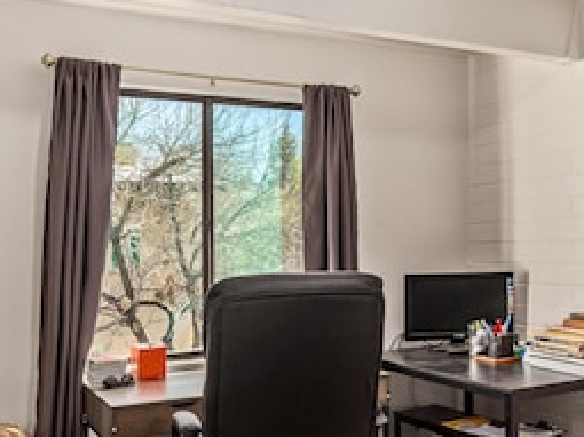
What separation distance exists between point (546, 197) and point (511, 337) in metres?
0.78

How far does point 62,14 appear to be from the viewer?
340cm

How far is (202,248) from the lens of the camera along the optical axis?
12.4 ft

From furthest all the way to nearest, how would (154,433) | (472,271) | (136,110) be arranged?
(472,271)
(136,110)
(154,433)

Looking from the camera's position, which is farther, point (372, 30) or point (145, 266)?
point (145, 266)

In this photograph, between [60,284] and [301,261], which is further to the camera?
[301,261]

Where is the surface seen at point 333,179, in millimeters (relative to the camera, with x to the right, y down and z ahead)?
(208, -194, 3850)

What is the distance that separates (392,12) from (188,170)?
1.24 meters

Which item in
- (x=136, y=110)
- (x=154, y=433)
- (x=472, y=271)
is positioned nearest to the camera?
(x=154, y=433)

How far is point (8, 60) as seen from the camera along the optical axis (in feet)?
10.9

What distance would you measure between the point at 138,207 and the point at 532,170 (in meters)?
1.95

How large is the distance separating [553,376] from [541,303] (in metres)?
0.80

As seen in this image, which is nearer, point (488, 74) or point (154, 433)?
point (154, 433)

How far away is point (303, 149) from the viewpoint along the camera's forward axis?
3.87m

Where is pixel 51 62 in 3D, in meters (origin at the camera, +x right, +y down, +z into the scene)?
(-0.99, -0.65, 3.31)

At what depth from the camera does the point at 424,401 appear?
4206 mm

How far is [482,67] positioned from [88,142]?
2185 mm

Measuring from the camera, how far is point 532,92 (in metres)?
3.92

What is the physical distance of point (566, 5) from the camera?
11.9 ft

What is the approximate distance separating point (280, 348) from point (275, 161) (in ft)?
5.70

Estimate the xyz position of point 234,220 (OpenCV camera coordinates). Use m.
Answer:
(-0.27, 0.01, 3.85)

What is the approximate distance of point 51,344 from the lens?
10.6ft

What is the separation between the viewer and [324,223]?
385 cm
